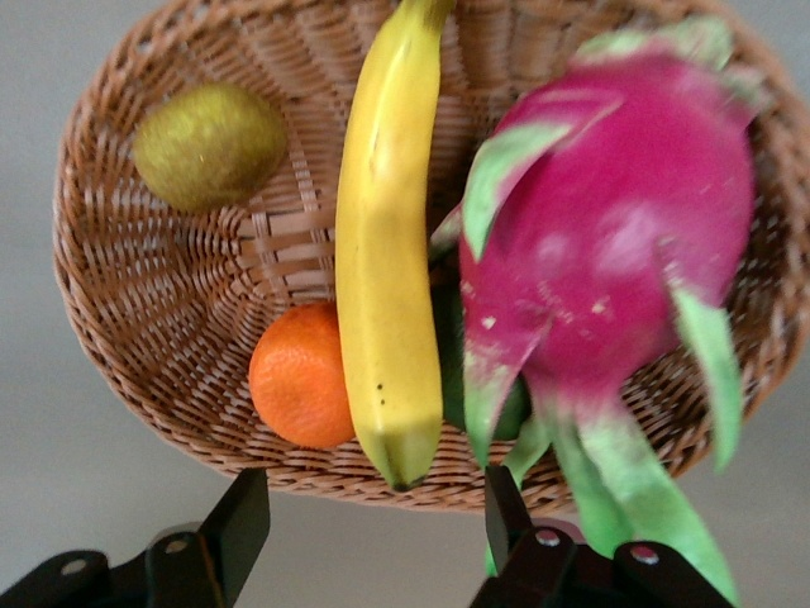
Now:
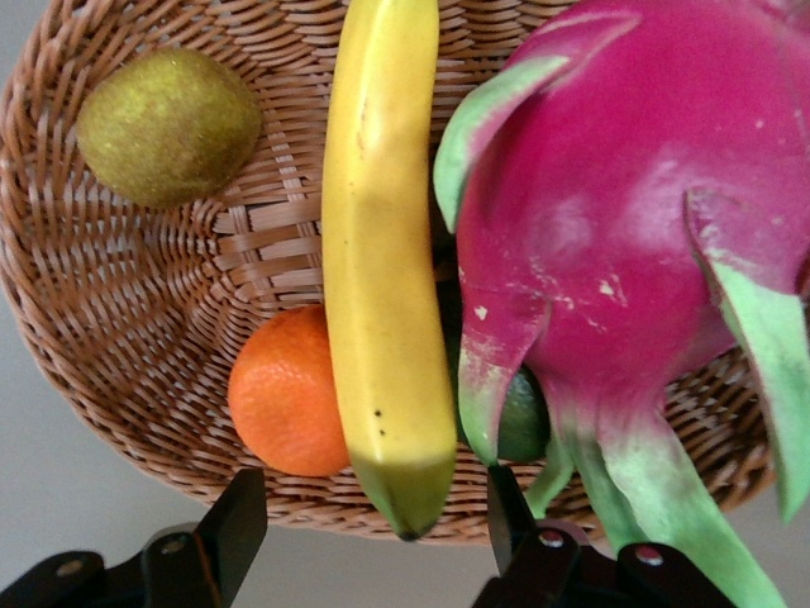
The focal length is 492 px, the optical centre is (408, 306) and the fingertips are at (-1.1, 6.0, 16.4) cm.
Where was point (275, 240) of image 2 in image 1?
[290, 244]
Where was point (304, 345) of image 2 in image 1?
[317, 333]
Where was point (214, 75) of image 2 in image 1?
[251, 104]
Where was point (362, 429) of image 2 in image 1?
[366, 400]
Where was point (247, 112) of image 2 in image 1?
[275, 134]
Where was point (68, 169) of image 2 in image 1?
[118, 176]
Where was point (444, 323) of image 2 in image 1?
[435, 317]
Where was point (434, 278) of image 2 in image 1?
[429, 281]
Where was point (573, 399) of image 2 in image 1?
[556, 389]
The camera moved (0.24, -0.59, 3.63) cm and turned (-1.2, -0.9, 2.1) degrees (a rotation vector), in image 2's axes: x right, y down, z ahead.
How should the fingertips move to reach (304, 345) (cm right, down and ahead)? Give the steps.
In image 1: (317, 333)
Lens distortion: small
With the camera's turn undone = (317, 333) rotated by (1.2, 0.9, -2.1) degrees = (326, 326)
Disparity in x = 326 - 304 = 22 px
Pixels from centre = 326 - 408 = -82 px
Depth = (focal length * move right - pixels from centre * move ahead) / disparity = (492 * 0.24 - (-82) * 3.63) / 22 = (118.08 - (-297.66)) / 22 = 415.74 / 22 = 18.9 cm
Right of the camera = (x - centre x) * depth / focal length = (304 - 408) * 18.9 / 492 = -4.0 cm
Down from the camera = (y - centre y) * depth / focal length = (345 - 306) * 18.9 / 492 = 1.5 cm
From the fingertips = (right, down, depth) - fingertips = (-4.0, 1.5, 18.9) - (-1.1, 6.0, 16.4) = (-2.9, -4.5, 2.5) cm
Between the fingers? no
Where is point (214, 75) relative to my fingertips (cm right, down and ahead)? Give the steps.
In image 1: (251, 104)
Lens distortion: small
With the camera's turn undone = (251, 104) rotated by (1.2, 0.9, -2.1) degrees = (251, 99)
Disparity in x = 251 - 214 = 37 px
Pixels from centre = 251 - 408 = -157 px
Depth = (focal length * move right - pixels from centre * move ahead) / disparity = (492 * 0.24 - (-157) * 3.63) / 37 = (118.08 - (-569.91)) / 37 = 687.99 / 37 = 18.6 cm
Right of the camera = (x - centre x) * depth / focal length = (214 - 408) * 18.6 / 492 = -7.3 cm
Down from the camera = (y - centre y) * depth / focal length = (75 - 306) * 18.6 / 492 = -8.7 cm
From the fingertips = (right, down, depth) - fingertips = (-7.3, -8.7, 18.6) - (-1.1, 6.0, 16.4) = (-6.2, -14.7, 2.2) cm
Between the fingers? no
